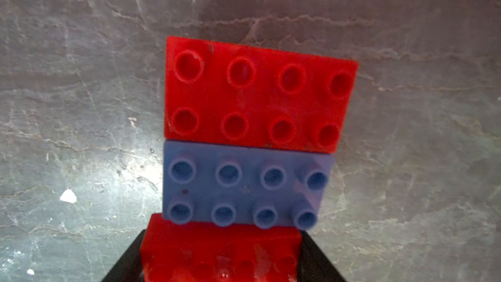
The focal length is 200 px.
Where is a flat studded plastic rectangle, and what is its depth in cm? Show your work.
Position in the image: (250, 138)
Edge pixels: (165, 87), (346, 109)
Size in the image = √((346 - 165)² + (109 - 87)²) = 182 px
True size ≈ 6.2 cm
Distance = focal length × true size / size in the image = 200 × 6.2 / 182 = 6.8 cm
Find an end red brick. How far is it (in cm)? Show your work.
Position in the image: (219, 248)
Edge pixels: (142, 261), (296, 276)
Size in the image = √((296 - 142)² + (276 - 261)²) = 155 px
True size ≈ 6.4 cm
Distance = focal length × true size / size in the image = 200 × 6.4 / 155 = 8.3 cm
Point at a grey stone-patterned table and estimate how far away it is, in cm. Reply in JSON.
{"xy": [32, 75], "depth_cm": 9.8}
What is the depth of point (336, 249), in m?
0.14
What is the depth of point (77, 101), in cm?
10.3
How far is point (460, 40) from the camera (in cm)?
10.5
